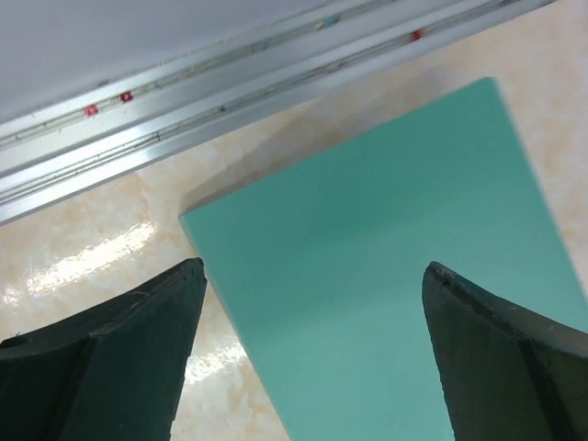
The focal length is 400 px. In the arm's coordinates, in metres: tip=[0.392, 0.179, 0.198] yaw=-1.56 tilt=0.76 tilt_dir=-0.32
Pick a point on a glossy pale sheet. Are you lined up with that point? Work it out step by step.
Glossy pale sheet: pixel (44, 266)
Where the gripper would land if lowered vertically: (249, 214)
Gap right in the image ≈ -0.147 m
Gap up in the image ≈ -0.039 m
Image right, in the arm's axes = (cos(yaw), sin(yaw)) = (cos(-1.56), sin(-1.56)) = (0.011, -1.000)
Image up, in the arm's axes = (-sin(yaw), cos(yaw)) = (1.000, 0.011)
Move = gap right × image right + gap up × image up = -0.147 × (0.011, -1.000) + (-0.039) × (1.000, 0.011) = (-0.041, 0.147) m
Target = tip + move = (0.392, 0.179) + (-0.041, 0.147) = (0.351, 0.326) m
Length of the move = √((-0.041)² + 0.147²) = 0.153 m
Lined up (within 0.02 m)? 0.153 ≥ 0.02, so no
